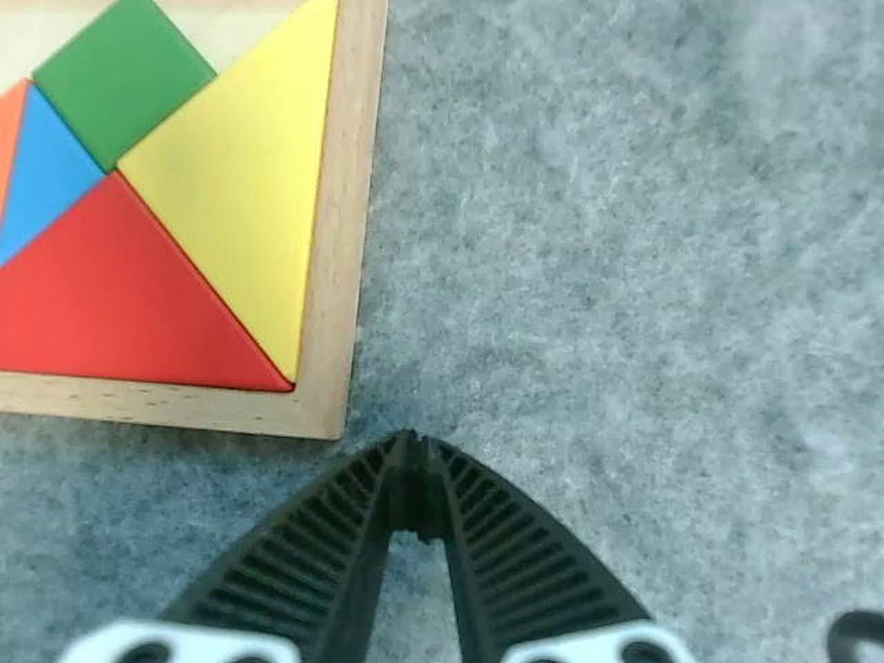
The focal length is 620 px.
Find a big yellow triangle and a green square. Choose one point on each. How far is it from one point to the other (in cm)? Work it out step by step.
Big yellow triangle: pixel (225, 171), depth ≈ 14.2 cm
Green square: pixel (125, 75), depth ≈ 14.8 cm
Difference across the image ≈ 3.6 cm
Depth difference = 14.8 − 14.2 = 0.6 cm
Total distance = √(difference across the image² + depth difference²) = √(3.6² + 0.6²) = 3.6 cm
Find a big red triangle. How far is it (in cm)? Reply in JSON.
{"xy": [102, 300], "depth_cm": 14.0}
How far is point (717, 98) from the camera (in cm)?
14.4
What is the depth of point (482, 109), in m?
0.149
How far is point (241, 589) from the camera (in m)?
0.083
